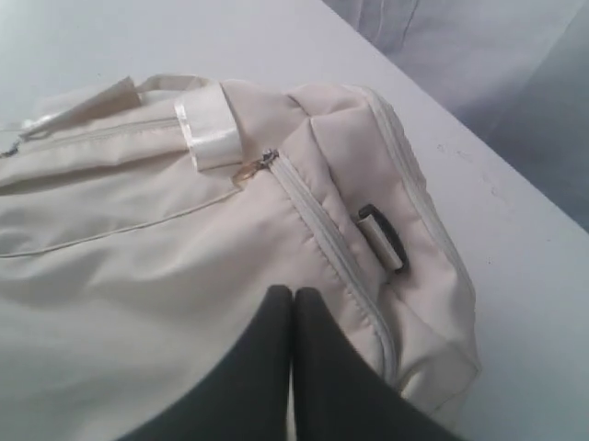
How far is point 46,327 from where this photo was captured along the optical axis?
0.979 ft

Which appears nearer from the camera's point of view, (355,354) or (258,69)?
(355,354)

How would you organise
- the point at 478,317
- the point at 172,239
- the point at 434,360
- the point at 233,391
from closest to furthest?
the point at 233,391, the point at 434,360, the point at 172,239, the point at 478,317

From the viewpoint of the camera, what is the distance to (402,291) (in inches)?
10.84

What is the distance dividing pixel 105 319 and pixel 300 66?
1.110 ft

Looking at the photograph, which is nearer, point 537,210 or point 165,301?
point 165,301

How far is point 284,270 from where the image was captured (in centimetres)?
26.8

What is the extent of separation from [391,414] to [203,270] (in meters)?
0.236

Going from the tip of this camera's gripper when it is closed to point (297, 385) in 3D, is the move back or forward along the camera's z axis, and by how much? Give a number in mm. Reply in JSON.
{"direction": "back", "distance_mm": 25}

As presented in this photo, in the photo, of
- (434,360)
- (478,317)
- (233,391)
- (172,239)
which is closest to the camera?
(233,391)

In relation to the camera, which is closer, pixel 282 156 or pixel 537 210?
pixel 282 156

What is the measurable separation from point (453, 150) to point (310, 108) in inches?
8.28

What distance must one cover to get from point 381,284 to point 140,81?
1.194ft

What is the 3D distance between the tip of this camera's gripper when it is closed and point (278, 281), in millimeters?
151

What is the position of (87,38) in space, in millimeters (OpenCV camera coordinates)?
(-233, -185, 519)

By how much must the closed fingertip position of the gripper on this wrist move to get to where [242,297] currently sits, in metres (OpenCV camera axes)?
(-0.032, 0.029, 0.166)

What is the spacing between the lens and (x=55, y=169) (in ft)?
1.186

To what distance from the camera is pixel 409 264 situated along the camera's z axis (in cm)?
28.0

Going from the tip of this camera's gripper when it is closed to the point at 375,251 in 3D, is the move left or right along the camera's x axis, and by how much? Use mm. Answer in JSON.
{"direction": "right", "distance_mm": 50}

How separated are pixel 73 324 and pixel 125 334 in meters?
0.036

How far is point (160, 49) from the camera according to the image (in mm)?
517

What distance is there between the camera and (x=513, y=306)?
42.9 centimetres

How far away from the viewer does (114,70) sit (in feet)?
1.650

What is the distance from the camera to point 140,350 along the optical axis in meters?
0.292

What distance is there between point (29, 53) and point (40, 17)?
5.2 centimetres

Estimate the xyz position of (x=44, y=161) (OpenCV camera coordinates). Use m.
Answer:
(-0.199, -0.032, 0.366)

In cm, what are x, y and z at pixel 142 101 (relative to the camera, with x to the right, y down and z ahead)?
(-14.0, -9.3, 42.3)
